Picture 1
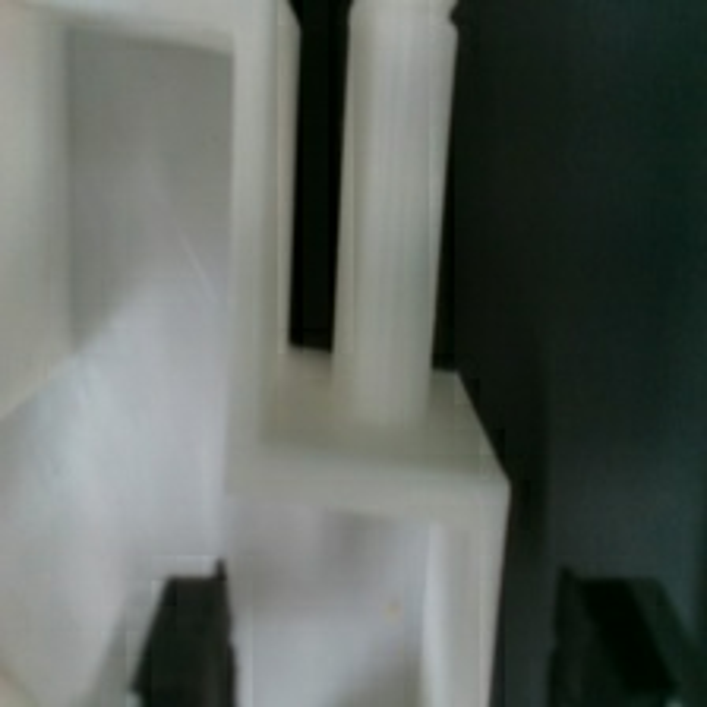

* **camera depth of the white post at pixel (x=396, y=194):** 6.7 centimetres.
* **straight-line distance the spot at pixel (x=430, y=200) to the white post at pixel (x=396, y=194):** 0.5 centimetres.
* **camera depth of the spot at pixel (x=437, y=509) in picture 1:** 6.1 centimetres.
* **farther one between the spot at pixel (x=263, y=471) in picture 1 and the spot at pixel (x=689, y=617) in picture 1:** The spot at pixel (x=689, y=617) in picture 1.
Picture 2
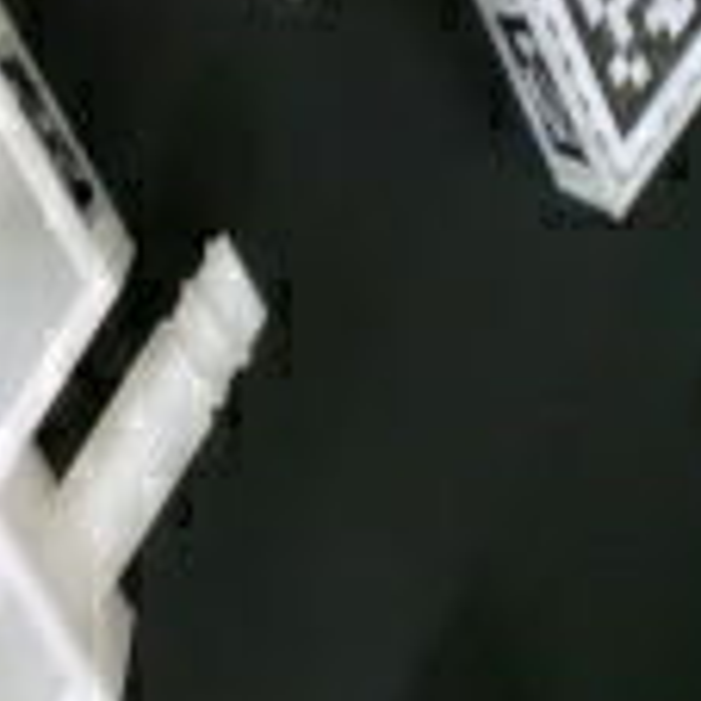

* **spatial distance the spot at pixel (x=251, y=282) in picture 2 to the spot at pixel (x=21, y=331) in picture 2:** 4.5 centimetres.
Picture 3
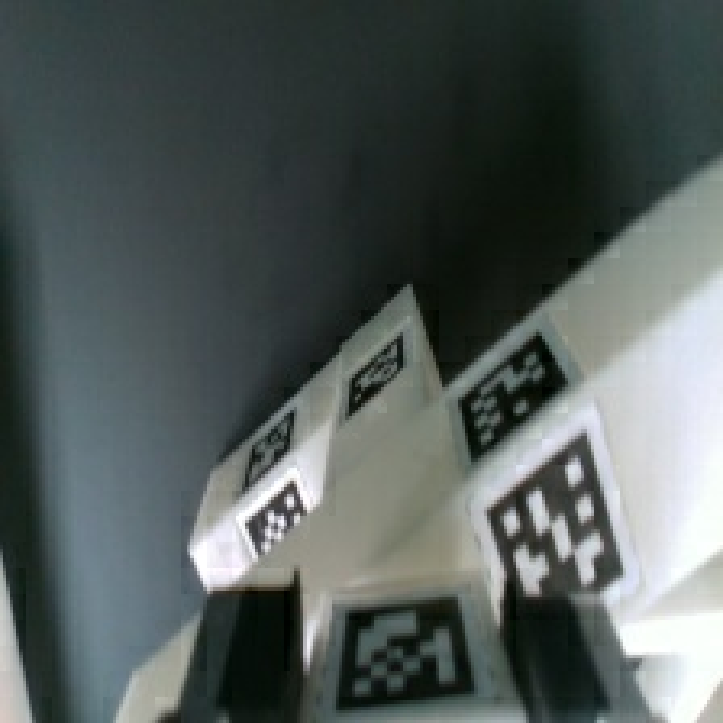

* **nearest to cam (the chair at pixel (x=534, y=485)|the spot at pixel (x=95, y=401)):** The chair at pixel (x=534, y=485).
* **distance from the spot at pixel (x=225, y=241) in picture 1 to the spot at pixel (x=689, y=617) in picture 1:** 9.6 centimetres.
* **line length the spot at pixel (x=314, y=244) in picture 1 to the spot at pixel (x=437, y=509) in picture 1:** 3.7 centimetres.
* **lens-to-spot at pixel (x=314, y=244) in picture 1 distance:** 8.6 centimetres.
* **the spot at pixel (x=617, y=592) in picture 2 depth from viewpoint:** 21.3 centimetres.
